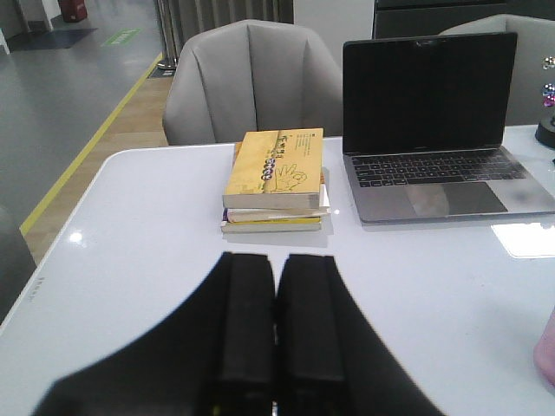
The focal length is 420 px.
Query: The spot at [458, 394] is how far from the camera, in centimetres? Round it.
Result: 42 centimetres.
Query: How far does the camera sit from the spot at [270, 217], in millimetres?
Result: 642 millimetres.
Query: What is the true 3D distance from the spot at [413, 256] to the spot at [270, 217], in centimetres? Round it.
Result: 21 centimetres.
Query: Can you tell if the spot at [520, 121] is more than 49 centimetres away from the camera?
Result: Yes.
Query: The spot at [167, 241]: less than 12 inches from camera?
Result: No.
